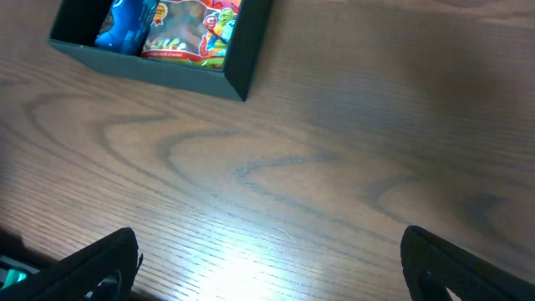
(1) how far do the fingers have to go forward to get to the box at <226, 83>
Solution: 18.9 cm
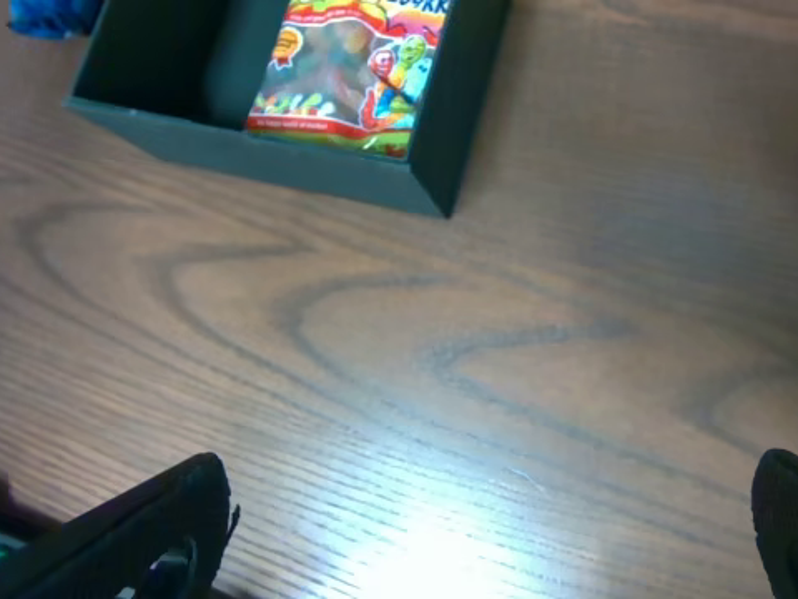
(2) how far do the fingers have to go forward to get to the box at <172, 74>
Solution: 29.0 cm
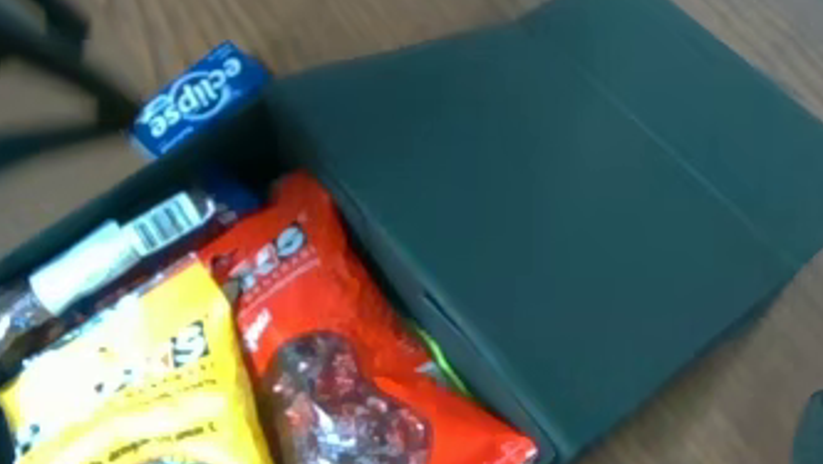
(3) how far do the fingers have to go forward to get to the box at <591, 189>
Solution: 27.5 cm
